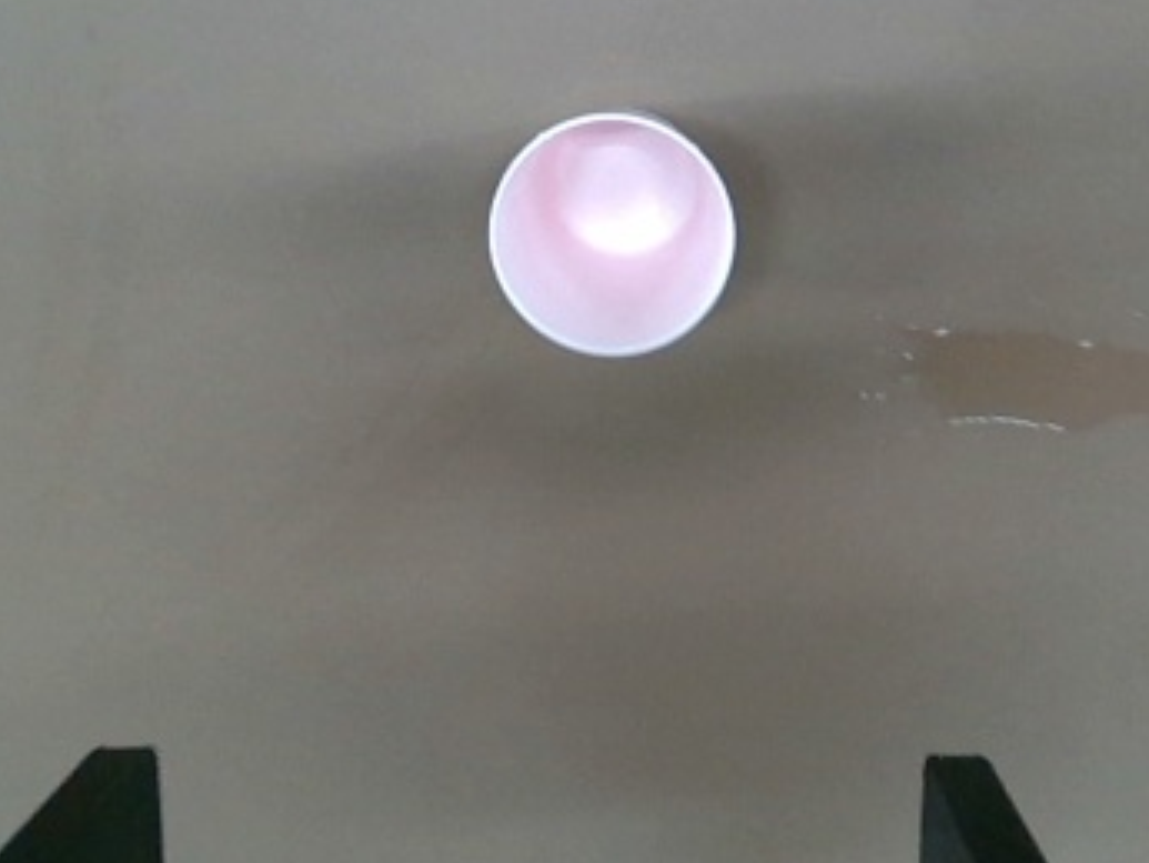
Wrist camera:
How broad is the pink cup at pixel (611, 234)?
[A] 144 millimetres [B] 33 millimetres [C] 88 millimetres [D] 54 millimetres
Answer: C
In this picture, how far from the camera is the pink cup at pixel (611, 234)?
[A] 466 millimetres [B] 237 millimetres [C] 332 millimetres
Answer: A
